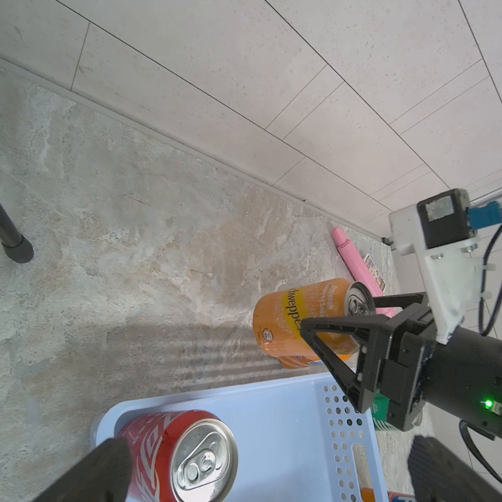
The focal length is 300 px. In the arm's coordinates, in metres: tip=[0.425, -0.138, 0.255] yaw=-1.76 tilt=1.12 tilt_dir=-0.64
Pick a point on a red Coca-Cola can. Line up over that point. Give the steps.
Red Coca-Cola can: at (183, 445)
Going straight down, the gripper lands at: (78, 444)
Error right in the picture ≈ 0.037 m
Error up in the picture ≈ 0.000 m
Picture right, in the arm's axes = (cos(yaw), sin(yaw)) = (cos(-1.76), sin(-1.76)) = (-0.188, -0.982)
Picture up, in the arm's axes = (-sin(yaw), cos(yaw)) = (0.982, -0.188)
Move = error right × picture right + error up × picture up = 0.037 × (-0.188, -0.982) + 0.000 × (0.982, -0.188) = (-0.007, -0.036) m
Goal = tip + move = (0.425, -0.138) + (-0.007, -0.036) = (0.418, -0.174) m
Length of the move = √((-0.007)² + (-0.036)²) = 0.037 m
Lined up to begin with (within 0.02 m)? 0.037 ≥ 0.02, so no
